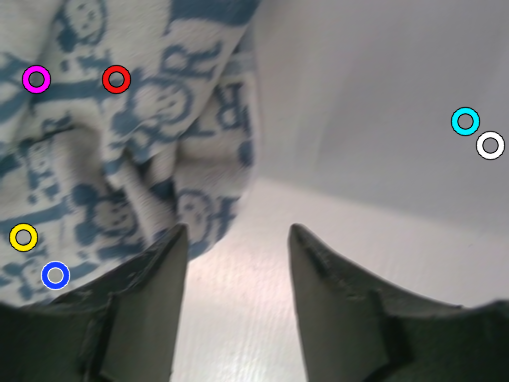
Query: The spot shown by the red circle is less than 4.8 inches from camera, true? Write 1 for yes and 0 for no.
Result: 0
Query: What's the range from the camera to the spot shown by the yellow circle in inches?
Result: 8.2
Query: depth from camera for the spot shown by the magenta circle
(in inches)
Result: 6.6
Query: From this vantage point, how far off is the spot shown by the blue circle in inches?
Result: 8.3
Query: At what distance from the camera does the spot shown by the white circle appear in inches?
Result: 5.8
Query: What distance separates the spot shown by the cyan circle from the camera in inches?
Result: 5.8
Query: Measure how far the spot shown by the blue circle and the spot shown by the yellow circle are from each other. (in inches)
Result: 1.2
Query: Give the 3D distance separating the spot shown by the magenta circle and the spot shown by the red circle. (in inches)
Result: 1.9
